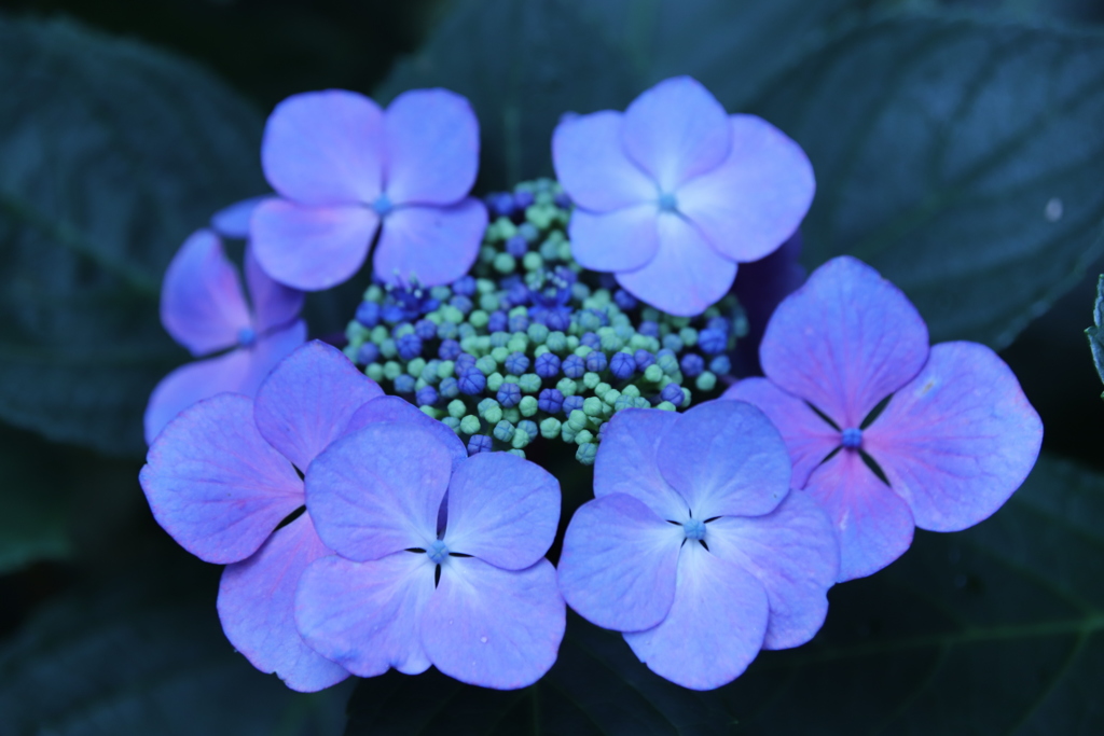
Which of these is closer to the viewer: the pink-tinged petal near column 956, row 438 or the spot at pixel column 380, row 223? pink-tinged petal near column 956, row 438
I want to know how far the purple sterile floret near column 260, row 490 is from the camera. (Unit: metres) 0.163
Could you estimate how far the cluster of flower buds near column 538, row 337 is from the camera in metres? 0.172
Note to self: check how much farther the spot at pixel column 1034, row 293 is from the camera than the spot at pixel column 672, row 589. (Unit: metres) 0.043
Give the depth of the spot at pixel column 461, row 405 relative to the camera. (Unit: metres) 0.167
